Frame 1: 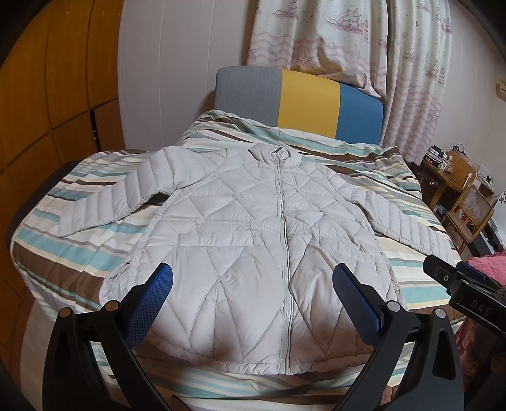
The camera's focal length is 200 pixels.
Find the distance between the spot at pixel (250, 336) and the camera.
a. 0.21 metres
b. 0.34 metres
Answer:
a.
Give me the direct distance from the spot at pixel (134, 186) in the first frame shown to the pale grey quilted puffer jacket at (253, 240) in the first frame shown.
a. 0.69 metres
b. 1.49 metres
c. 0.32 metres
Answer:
c.
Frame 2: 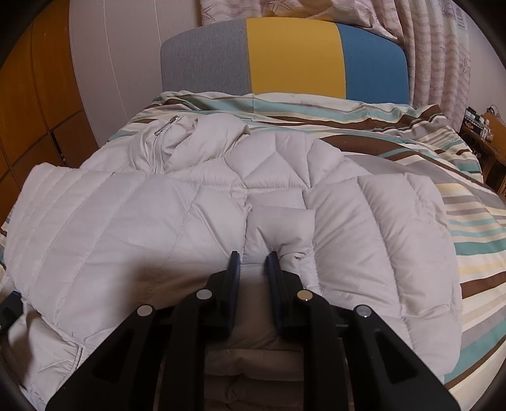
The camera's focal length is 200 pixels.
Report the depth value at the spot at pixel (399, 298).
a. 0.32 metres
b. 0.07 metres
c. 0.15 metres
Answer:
b.
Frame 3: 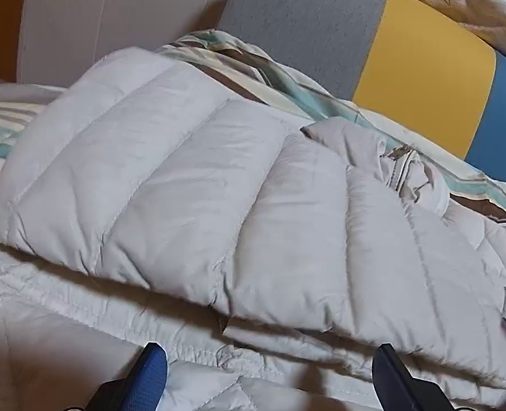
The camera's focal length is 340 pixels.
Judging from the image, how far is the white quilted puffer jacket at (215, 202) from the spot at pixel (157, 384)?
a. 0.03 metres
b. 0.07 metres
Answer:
b.
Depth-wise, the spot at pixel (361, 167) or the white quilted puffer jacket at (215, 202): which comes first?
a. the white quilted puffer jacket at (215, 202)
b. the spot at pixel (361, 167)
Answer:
a.
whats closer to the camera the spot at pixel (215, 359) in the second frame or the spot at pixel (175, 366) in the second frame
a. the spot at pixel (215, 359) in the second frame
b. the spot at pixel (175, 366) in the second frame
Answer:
b.
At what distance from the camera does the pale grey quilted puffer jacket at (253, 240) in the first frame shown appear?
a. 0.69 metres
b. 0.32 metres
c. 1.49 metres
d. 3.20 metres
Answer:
b.
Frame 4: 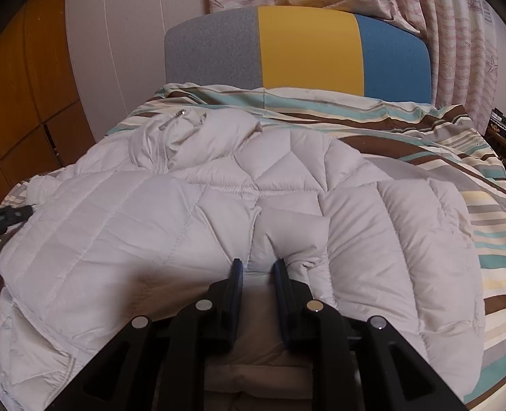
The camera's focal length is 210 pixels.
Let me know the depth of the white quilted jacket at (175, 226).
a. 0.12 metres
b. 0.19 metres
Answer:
a.
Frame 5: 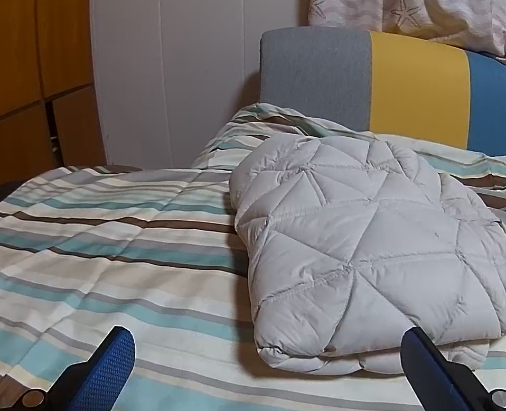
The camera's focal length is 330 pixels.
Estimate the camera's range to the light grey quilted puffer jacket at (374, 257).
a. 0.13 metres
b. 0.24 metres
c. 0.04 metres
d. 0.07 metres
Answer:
b.
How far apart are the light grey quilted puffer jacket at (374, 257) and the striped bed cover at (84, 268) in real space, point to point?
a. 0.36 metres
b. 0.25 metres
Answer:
a.
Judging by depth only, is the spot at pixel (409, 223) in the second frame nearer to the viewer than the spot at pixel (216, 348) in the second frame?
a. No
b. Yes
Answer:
a.
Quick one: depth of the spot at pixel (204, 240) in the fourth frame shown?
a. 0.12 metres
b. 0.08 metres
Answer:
a.
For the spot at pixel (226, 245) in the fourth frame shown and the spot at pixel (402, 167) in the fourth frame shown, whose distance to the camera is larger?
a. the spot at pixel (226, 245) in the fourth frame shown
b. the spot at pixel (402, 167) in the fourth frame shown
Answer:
b.
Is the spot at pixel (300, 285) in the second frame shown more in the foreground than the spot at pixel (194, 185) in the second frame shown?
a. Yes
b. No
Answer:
a.
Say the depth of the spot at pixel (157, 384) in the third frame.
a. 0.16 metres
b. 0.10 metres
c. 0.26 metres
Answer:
b.
